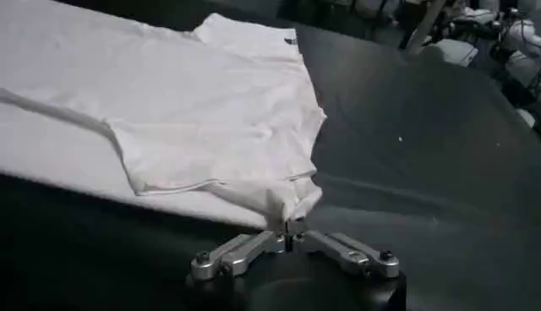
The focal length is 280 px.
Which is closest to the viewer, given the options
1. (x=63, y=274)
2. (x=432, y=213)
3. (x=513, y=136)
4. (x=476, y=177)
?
(x=63, y=274)

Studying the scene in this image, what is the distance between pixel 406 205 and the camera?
30.1cm

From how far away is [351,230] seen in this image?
0.266 meters

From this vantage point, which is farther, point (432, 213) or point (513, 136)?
point (513, 136)

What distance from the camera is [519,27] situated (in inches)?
45.82

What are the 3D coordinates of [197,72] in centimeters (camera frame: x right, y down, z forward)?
(-10.7, -12.4, 39.2)

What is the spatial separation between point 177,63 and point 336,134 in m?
0.250

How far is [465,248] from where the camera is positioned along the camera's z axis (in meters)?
0.274

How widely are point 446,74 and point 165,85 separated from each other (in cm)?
55.6

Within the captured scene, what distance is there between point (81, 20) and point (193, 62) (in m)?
0.220

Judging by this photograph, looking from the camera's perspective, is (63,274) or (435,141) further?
(435,141)

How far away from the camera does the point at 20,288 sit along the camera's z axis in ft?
0.620

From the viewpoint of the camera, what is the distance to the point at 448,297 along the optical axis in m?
0.236

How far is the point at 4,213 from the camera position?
0.733 ft

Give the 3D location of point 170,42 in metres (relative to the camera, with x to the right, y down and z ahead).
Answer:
(-0.164, -0.187, 0.440)

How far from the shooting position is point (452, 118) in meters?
0.451

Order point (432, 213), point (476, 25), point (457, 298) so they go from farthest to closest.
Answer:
1. point (476, 25)
2. point (432, 213)
3. point (457, 298)

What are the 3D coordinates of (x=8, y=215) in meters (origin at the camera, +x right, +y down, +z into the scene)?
(-0.216, 0.045, 0.223)

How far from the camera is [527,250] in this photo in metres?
0.286

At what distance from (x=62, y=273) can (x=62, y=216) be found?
5.1 centimetres

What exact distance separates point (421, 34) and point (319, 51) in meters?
1.321

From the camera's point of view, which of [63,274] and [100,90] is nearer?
[63,274]

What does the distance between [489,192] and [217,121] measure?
0.345 m
